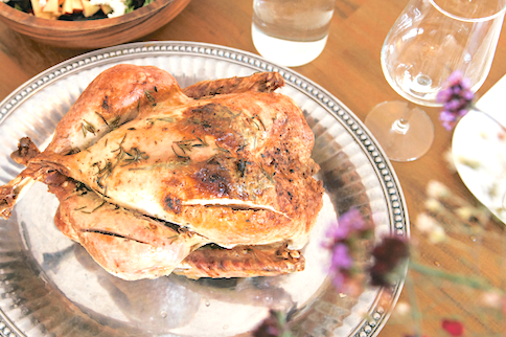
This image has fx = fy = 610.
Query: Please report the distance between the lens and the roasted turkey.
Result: 479 mm, roughly.
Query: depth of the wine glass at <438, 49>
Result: I'd estimate 520 mm.
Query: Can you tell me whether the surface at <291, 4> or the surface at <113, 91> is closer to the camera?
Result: Going with the surface at <113, 91>.
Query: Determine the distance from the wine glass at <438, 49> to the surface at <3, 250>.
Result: Around 438 mm, point to point.
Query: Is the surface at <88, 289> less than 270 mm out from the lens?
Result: No.
